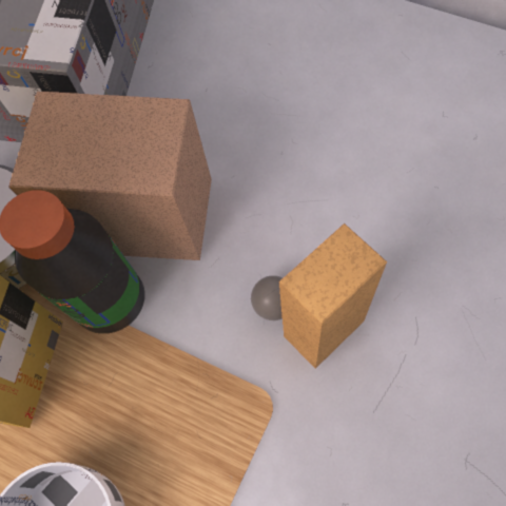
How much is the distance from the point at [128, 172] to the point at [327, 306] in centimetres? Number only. 13.1
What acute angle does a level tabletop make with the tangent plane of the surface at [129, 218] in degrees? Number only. 90
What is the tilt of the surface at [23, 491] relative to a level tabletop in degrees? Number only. 86
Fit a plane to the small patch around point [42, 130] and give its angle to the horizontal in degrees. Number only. 0
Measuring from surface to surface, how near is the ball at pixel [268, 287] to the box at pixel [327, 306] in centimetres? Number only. 0.6
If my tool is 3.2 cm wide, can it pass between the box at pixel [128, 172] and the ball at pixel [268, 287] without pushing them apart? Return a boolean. True
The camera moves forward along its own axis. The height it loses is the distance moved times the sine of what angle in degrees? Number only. 67
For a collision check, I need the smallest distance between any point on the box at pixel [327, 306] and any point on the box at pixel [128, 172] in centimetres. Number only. 7.7
